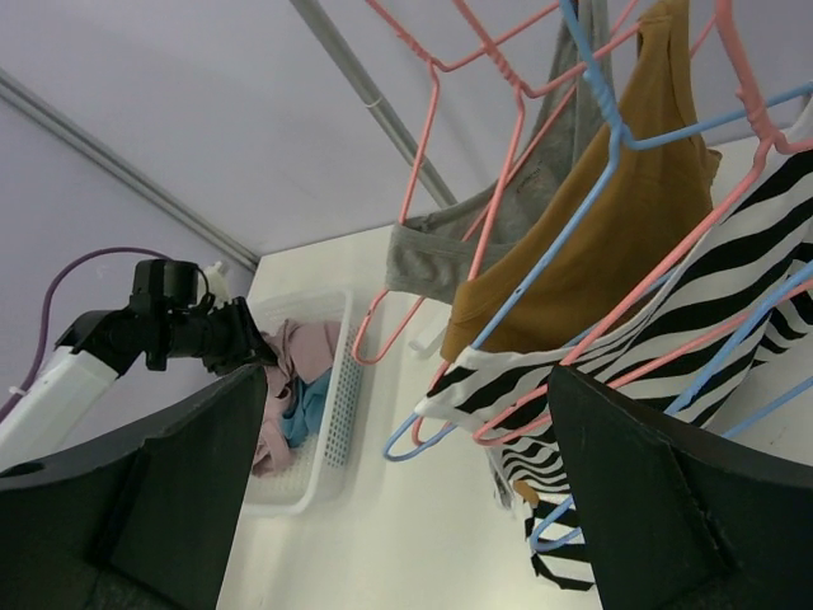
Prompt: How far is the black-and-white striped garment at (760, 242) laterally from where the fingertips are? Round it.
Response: 21 centimetres to the right

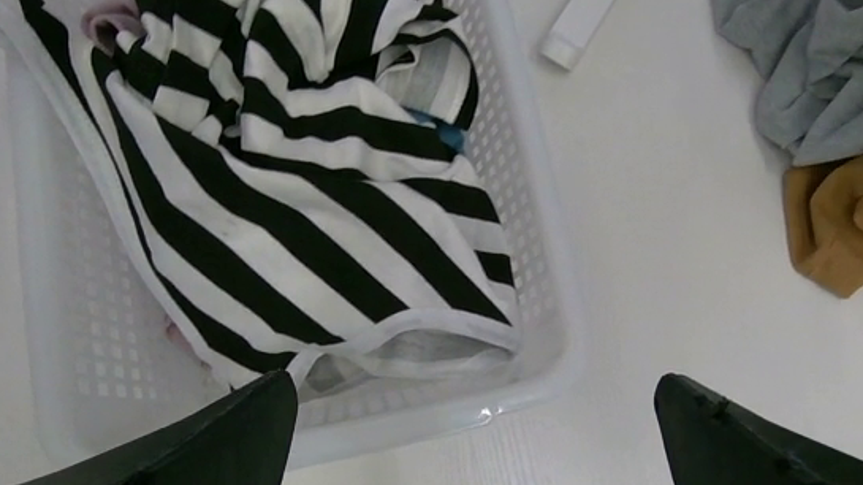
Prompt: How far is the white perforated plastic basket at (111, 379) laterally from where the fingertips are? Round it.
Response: 19 centimetres to the left

